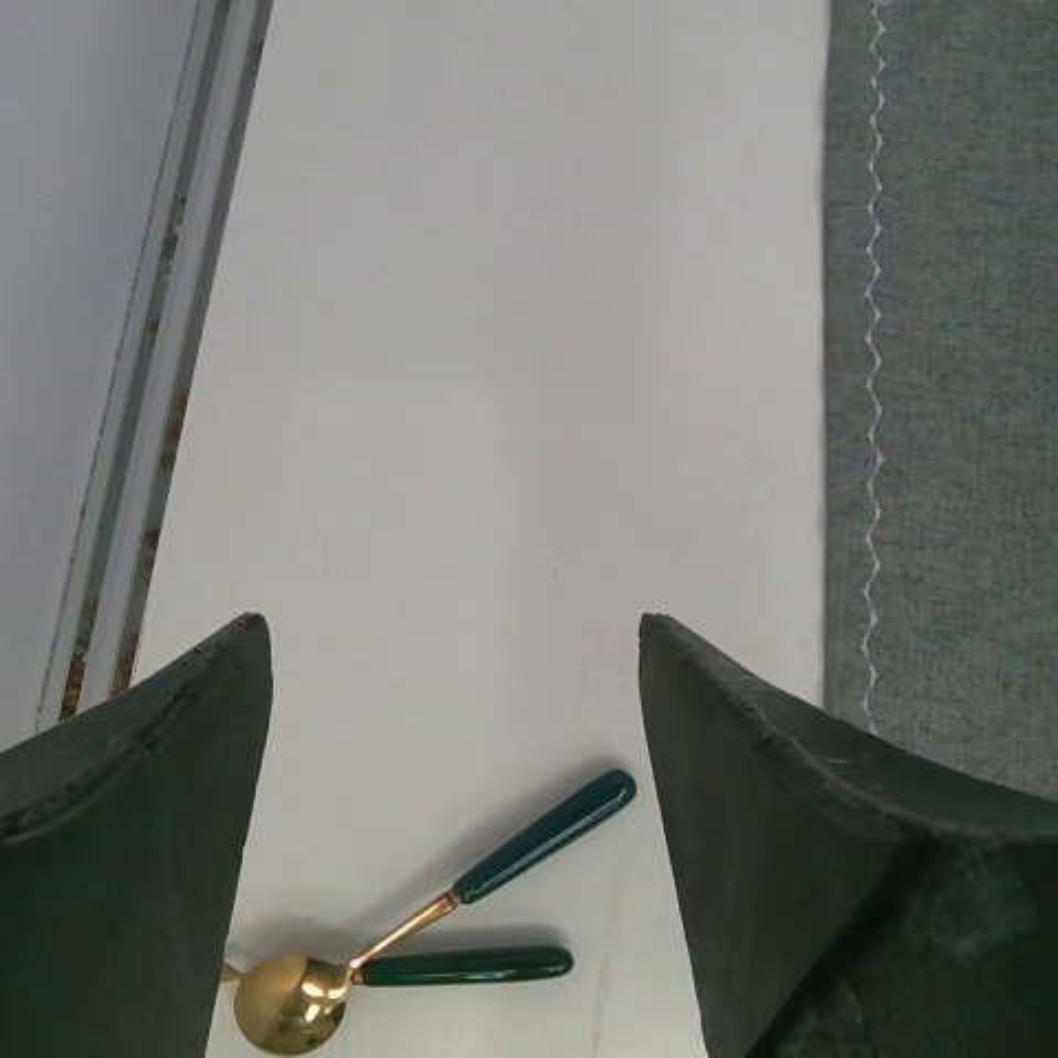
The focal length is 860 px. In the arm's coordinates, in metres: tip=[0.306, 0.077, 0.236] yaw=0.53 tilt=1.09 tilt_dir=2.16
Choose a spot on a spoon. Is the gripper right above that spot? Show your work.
Spoon: pixel (289, 1003)
Spot straight below the gripper: (517, 680)
Error right in the image ≈ -0.094 m
Error up in the image ≈ -0.129 m
Image right, in the arm's axes = (cos(yaw), sin(yaw)) = (cos(0.53), sin(0.53)) = (0.863, 0.506)
Image up, in the arm's axes = (-sin(yaw), cos(yaw)) = (-0.506, 0.863)
Move = error right × image right + error up × image up = -0.094 × (0.863, 0.506) + (-0.129) × (-0.506, 0.863) = (-0.016, -0.159) m
New position = tip + move = (0.306, 0.077) + (-0.016, -0.159) = (0.290, -0.082) m
Length of the move = √((-0.016)² + (-0.159)²) = 0.160 m
Lined up (within 0.02 m)? 0.160 ≥ 0.02, so no
